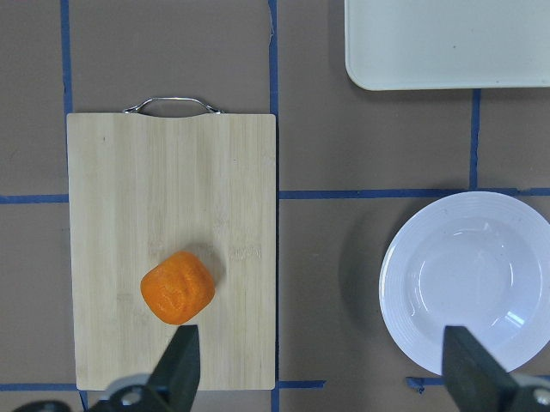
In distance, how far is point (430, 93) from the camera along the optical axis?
47.3 cm

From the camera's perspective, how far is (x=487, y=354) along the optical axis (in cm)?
12.5

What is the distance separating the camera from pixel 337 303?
1.616 feet

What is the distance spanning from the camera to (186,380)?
130 millimetres

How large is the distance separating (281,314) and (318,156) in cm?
19.9

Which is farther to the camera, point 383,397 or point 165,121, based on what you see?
point 383,397

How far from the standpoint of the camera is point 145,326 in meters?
0.482

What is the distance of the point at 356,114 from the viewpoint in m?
0.473

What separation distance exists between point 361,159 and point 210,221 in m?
0.196

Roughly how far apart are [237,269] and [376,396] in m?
0.242

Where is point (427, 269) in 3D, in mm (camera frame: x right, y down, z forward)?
(180, 77, 480)

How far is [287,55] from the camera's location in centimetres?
46.6

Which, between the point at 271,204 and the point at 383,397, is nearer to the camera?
the point at 271,204

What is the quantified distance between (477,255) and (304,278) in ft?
0.695

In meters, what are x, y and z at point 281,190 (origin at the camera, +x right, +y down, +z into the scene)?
(0.003, -0.018, 0.479)

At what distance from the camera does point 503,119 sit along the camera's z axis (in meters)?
0.477

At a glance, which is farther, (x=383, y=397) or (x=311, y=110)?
(x=383, y=397)

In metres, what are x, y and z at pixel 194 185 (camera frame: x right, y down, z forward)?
(-0.099, -0.023, 0.468)

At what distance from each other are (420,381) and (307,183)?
0.953ft

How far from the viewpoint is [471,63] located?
0.468 m

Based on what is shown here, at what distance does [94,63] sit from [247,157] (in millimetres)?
209
